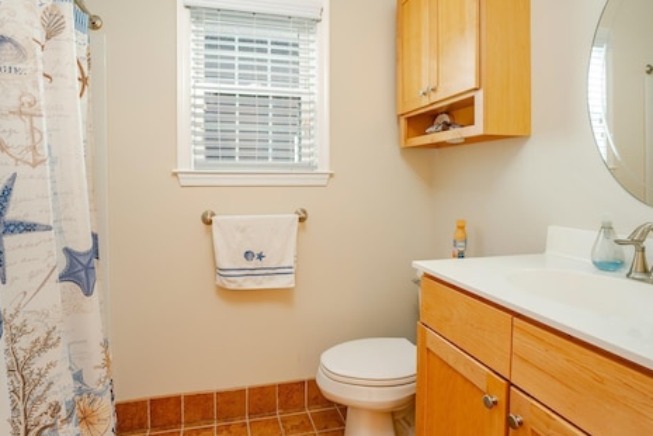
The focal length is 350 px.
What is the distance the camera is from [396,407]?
4.78 feet

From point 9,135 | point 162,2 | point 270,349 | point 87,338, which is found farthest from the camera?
point 270,349

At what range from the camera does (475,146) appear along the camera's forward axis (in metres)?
1.67

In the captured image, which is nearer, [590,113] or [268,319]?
[590,113]

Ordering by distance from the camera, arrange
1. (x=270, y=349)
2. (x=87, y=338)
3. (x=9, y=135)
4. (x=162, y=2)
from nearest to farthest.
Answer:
(x=9, y=135)
(x=87, y=338)
(x=162, y=2)
(x=270, y=349)

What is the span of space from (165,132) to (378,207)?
3.72ft

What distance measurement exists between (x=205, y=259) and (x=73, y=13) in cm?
111

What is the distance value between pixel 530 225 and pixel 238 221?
123 cm

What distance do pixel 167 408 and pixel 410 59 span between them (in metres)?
2.03

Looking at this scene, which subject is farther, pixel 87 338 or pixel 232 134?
pixel 232 134

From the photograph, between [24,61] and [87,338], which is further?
[87,338]

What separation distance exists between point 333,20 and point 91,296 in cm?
161

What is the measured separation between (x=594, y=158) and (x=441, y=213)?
81 cm

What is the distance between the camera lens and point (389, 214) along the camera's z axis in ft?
6.35

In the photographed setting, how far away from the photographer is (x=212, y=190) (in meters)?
1.64

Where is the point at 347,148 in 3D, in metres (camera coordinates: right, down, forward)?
(0.10, -0.37, 1.82)

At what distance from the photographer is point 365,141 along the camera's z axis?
6.04ft

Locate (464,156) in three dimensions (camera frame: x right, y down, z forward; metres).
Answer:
(0.66, -0.31, 1.75)

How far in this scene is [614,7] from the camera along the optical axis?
1088mm

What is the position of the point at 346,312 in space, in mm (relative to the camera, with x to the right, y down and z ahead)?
(91, 485, 1910)

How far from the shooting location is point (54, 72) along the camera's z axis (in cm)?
100

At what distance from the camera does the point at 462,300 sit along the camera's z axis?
3.33 feet

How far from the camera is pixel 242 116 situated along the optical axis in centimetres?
168
